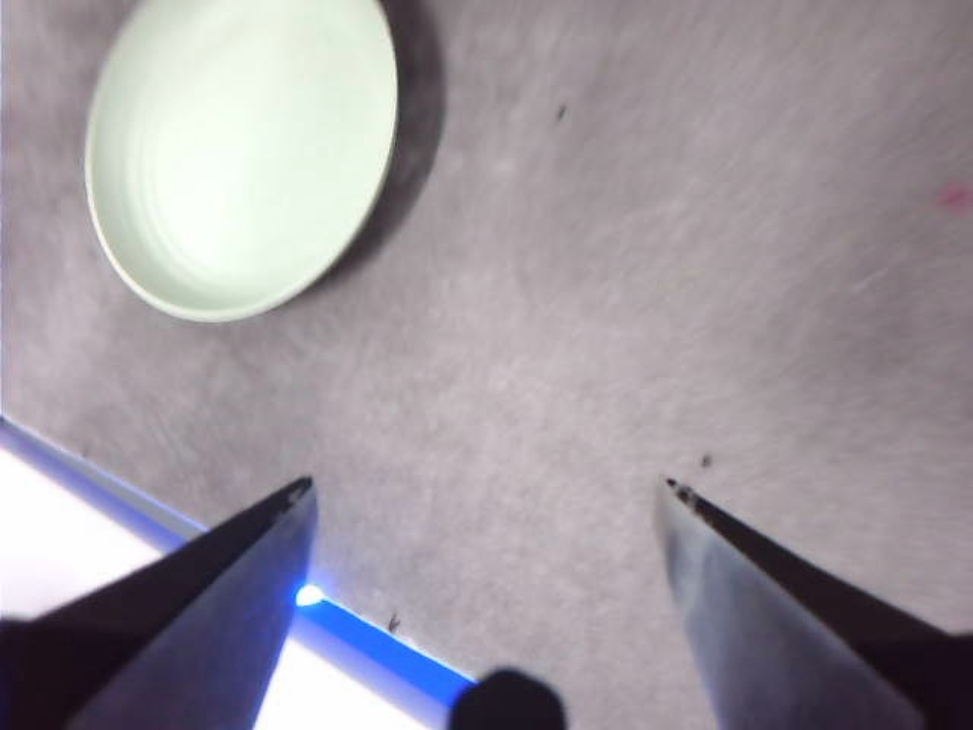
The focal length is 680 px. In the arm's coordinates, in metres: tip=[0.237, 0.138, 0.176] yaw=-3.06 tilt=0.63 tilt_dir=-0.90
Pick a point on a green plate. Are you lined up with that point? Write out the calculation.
Green plate: pixel (245, 152)
Going straight down, the gripper lands at: (641, 478)
Error right in the picture ≈ -0.207 m
Error up in the picture ≈ 0.167 m
Picture right, in the arm's axes = (cos(yaw), sin(yaw)) = (cos(-3.06), sin(-3.06)) = (-0.997, -0.082)
Picture up, in the arm's axes = (-sin(yaw), cos(yaw)) = (0.082, -0.997)
Move = error right × picture right + error up × picture up = -0.207 × (-0.997, -0.082) + 0.167 × (0.082, -0.997) = (0.220, -0.150) m
Goal = tip + move = (0.237, 0.138) + (0.220, -0.150) = (0.457, -0.012) m
Distance to move = √(0.220² + (-0.150)²) = 0.266 m
Lined up (within 0.02 m)? 0.266 ≥ 0.02, so no
